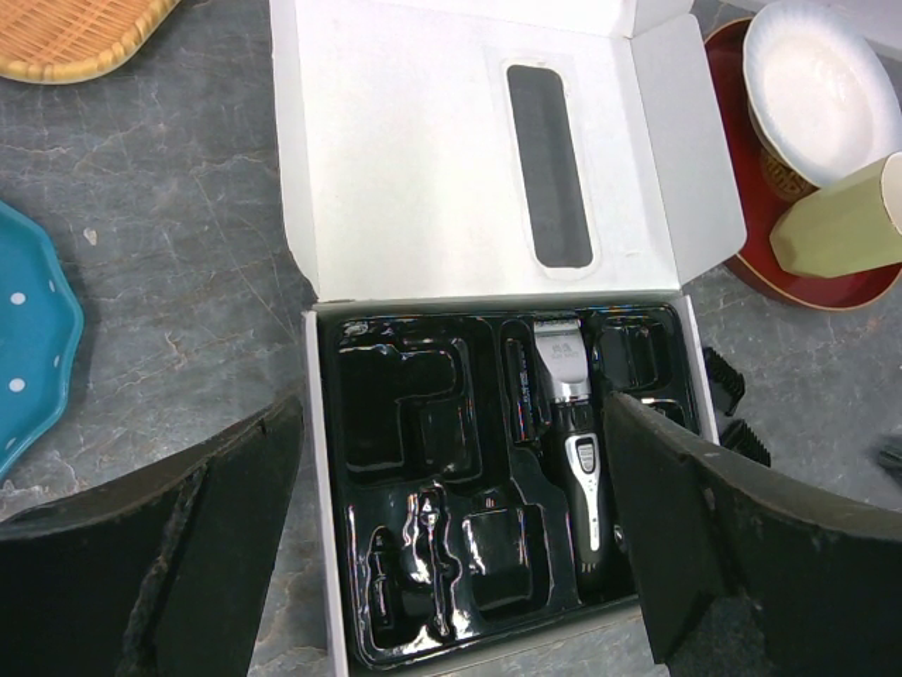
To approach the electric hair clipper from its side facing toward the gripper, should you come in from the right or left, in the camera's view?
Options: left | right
left
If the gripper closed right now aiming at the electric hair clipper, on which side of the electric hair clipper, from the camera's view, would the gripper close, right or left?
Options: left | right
left
